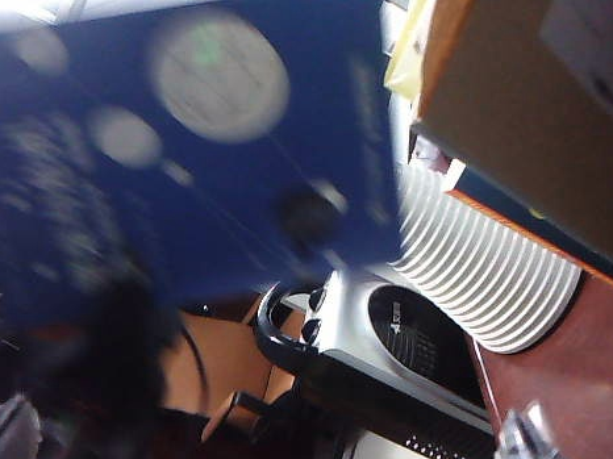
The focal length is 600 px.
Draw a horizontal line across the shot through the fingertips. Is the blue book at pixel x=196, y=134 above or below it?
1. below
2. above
2.
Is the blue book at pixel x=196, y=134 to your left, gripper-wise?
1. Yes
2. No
1.
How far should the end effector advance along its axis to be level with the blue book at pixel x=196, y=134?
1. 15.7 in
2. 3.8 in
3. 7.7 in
3.
